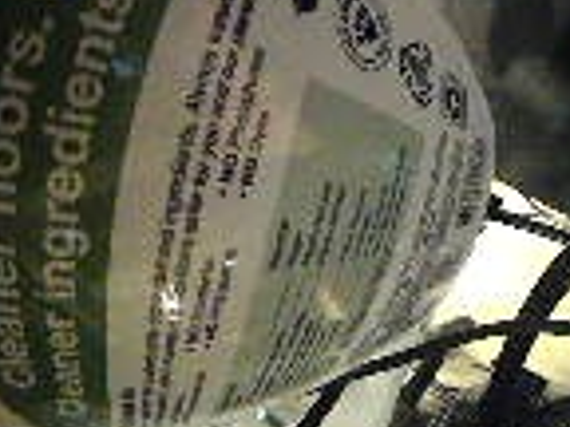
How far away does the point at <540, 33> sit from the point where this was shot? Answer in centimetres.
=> approx. 13.0cm
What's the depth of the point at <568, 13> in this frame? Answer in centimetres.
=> approx. 10.8cm
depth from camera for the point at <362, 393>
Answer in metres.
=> approx. 0.261m
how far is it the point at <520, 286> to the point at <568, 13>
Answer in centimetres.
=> approx. 148.9cm
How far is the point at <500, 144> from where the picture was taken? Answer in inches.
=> approx. 8.0in
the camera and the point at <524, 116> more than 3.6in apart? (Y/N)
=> Y
